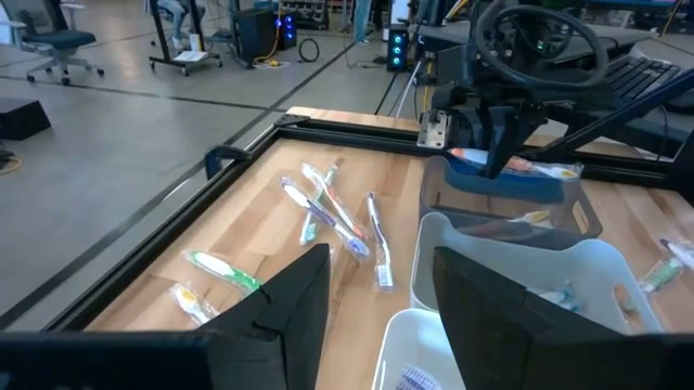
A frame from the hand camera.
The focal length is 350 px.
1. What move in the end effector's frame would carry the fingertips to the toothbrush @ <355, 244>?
5mm left / 154mm down / 307mm forward.
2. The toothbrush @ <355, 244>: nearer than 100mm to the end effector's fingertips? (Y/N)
N.
